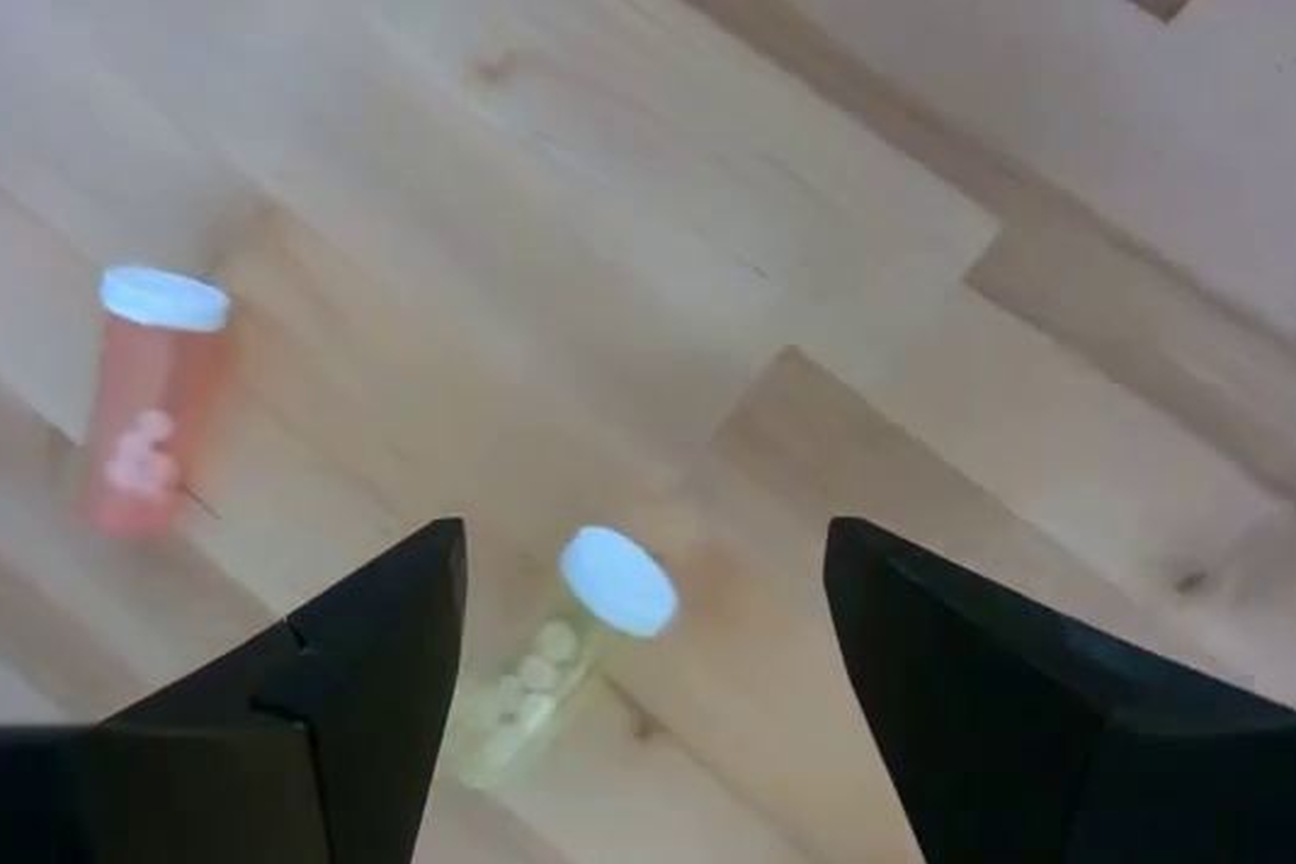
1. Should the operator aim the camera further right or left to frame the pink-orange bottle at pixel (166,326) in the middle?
left
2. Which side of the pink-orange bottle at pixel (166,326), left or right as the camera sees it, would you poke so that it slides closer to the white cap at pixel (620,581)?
left
